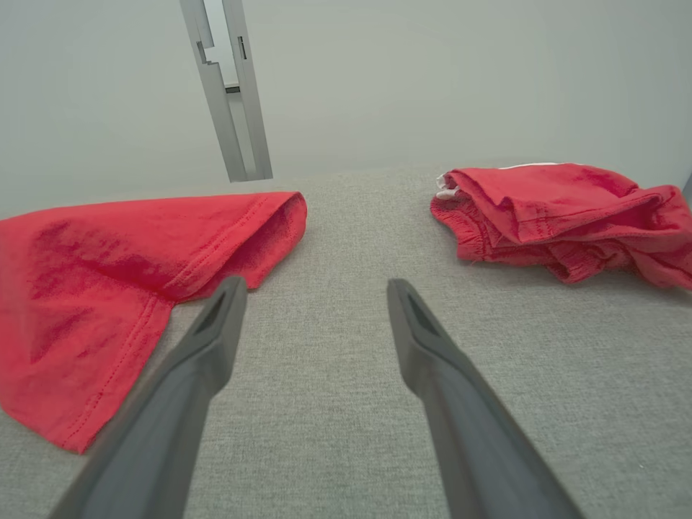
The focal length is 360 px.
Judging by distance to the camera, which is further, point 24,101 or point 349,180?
point 24,101

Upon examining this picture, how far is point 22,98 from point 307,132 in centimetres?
55.7

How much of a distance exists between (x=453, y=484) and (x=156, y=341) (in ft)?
0.666

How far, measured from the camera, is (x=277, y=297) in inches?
9.78

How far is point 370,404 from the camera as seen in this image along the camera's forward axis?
0.188 metres

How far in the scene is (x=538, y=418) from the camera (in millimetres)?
185

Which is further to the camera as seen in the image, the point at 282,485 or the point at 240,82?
the point at 240,82

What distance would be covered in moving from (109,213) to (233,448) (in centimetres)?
16.8

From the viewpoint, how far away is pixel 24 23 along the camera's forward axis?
526 mm

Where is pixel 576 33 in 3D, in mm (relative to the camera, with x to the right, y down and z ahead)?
(396, -390, 640)

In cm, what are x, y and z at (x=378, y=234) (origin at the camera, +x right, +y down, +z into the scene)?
(2.6, -2.1, 30.8)

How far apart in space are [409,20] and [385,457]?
0.660m

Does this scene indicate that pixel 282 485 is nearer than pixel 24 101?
Yes

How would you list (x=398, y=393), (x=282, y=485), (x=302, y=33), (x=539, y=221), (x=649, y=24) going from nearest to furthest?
1. (x=282, y=485)
2. (x=398, y=393)
3. (x=539, y=221)
4. (x=302, y=33)
5. (x=649, y=24)

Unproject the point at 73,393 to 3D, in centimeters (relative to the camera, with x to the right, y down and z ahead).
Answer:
(-14.9, 7.4, 17.5)

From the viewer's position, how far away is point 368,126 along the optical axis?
0.699 meters

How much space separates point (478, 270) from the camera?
26.7 cm

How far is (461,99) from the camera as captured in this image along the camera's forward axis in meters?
0.688

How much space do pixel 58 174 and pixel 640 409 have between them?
949 mm

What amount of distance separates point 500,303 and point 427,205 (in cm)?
13.4

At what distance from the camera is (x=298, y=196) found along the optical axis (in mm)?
282

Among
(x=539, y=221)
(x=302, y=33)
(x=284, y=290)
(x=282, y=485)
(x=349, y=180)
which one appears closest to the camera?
(x=282, y=485)

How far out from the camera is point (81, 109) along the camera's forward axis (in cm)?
61.8
